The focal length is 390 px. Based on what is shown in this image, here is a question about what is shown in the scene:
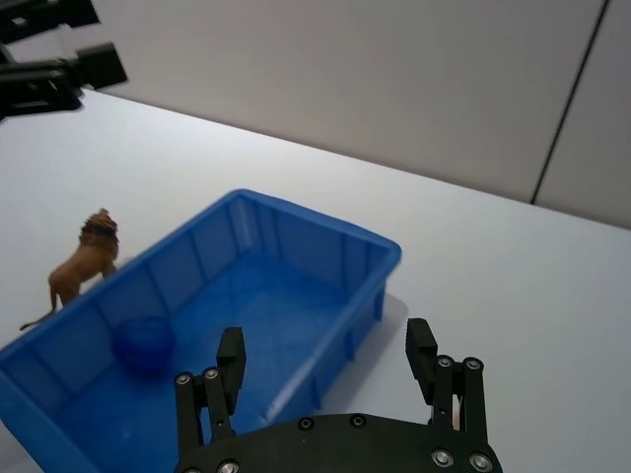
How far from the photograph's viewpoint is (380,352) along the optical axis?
0.313 meters

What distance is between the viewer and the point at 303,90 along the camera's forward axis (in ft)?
1.835

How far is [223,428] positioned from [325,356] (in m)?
0.120

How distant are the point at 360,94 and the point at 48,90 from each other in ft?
1.304

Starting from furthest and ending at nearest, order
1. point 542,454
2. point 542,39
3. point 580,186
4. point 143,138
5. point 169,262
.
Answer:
point 143,138
point 580,186
point 542,39
point 169,262
point 542,454

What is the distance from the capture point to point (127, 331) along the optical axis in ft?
0.947

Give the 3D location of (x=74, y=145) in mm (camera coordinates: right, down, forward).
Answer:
(-406, -156, 654)

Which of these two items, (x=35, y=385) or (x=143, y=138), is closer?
(x=35, y=385)

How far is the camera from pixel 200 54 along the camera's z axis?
628 millimetres

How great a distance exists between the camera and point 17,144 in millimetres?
669

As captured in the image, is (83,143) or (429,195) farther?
(83,143)

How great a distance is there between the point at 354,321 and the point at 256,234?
17.0 cm

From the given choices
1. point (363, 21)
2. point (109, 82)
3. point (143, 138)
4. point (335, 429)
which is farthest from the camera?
point (143, 138)

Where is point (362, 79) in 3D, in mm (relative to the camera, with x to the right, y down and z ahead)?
(63, -203, 499)

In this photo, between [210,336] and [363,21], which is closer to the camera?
[210,336]

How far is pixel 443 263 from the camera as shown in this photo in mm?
389

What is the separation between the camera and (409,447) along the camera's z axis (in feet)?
0.337

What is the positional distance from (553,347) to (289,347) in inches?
8.37

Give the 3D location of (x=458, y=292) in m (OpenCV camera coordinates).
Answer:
(0.135, 0.051, 0.359)

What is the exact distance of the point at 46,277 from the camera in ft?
1.358

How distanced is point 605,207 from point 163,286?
463mm

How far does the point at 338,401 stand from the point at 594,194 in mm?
361

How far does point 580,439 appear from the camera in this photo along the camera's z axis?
254 mm
